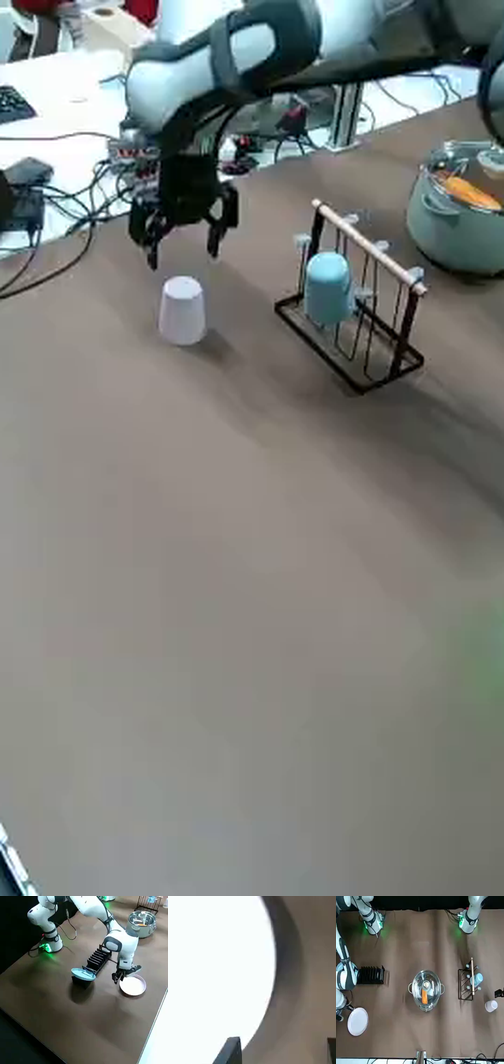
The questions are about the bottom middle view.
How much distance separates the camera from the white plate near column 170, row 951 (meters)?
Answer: 0.207 meters.
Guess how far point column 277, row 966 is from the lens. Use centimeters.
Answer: 20.8 centimeters.
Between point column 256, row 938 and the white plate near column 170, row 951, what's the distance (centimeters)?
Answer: 6.1 centimeters.
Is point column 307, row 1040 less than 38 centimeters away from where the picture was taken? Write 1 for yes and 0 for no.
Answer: 1
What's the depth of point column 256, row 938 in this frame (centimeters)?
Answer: 20.1 centimeters.
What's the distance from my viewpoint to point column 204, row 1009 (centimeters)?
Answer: 21.2 centimeters.
